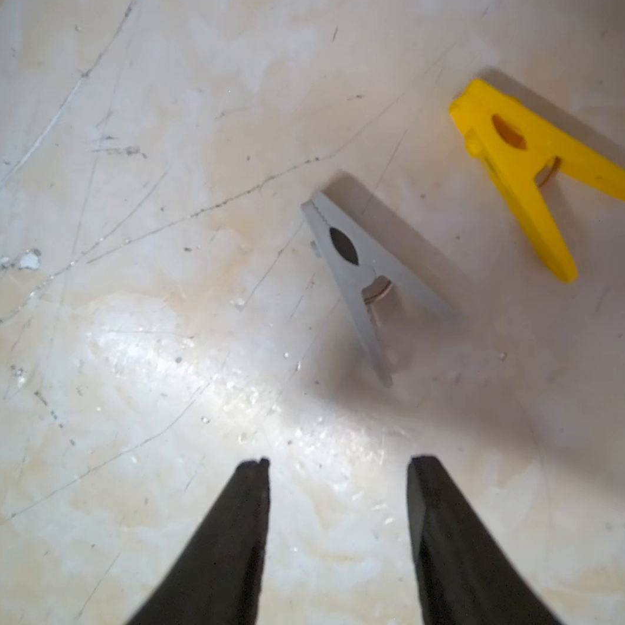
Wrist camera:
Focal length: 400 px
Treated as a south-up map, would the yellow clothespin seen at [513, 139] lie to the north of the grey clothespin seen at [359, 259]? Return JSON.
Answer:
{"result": "no"}
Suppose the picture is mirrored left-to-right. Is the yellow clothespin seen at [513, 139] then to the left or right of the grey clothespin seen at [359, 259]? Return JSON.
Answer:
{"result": "left"}
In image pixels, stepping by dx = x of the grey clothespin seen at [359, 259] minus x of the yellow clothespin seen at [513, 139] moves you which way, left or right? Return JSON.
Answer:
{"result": "left"}
